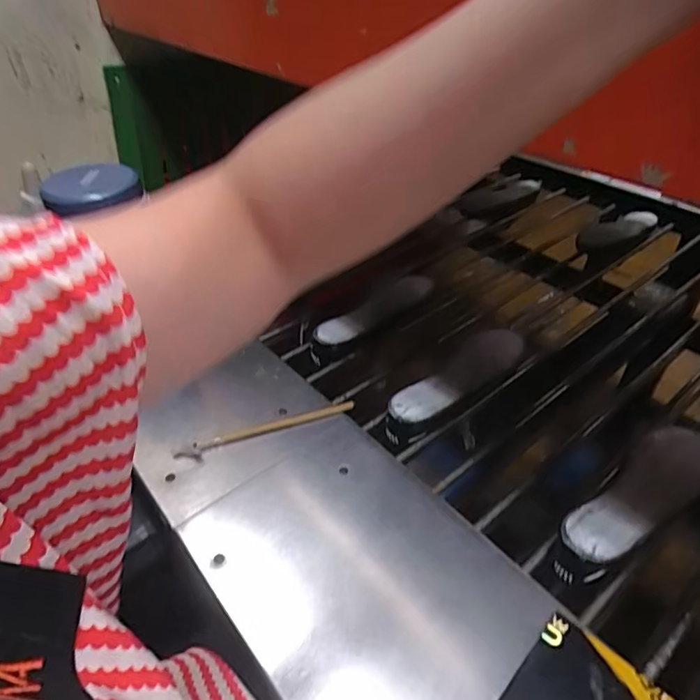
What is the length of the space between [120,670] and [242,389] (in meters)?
0.455

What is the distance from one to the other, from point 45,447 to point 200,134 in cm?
72.5

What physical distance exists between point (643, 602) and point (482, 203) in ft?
2.738

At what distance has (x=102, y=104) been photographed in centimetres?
78.3

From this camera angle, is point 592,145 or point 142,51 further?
point 142,51

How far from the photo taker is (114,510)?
0.270 metres

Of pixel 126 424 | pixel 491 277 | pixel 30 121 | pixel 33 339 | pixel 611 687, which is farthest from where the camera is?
pixel 491 277

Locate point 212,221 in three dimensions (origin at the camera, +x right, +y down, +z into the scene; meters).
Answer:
(-0.073, -0.068, 0.274)

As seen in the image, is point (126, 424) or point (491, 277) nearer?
point (126, 424)

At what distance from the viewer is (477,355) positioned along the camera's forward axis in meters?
0.779

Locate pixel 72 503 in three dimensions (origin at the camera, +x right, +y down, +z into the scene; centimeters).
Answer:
(-13.8, 7.7, 25.7)

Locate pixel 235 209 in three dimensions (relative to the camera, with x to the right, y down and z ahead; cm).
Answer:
(-5.8, -7.2, 26.4)

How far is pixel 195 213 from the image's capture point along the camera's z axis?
27.5cm

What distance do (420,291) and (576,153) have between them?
580 mm

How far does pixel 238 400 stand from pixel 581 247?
734 millimetres

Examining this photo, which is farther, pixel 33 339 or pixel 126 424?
pixel 126 424

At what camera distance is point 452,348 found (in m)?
0.808

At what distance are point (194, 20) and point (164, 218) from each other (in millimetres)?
388

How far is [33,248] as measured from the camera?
0.696ft

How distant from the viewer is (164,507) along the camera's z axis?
55.5 cm

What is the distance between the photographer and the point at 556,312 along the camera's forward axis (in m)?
1.309

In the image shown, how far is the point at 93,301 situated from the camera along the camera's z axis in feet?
0.707

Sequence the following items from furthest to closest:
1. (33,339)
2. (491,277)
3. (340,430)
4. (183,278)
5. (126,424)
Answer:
(491,277)
(340,430)
(183,278)
(126,424)
(33,339)
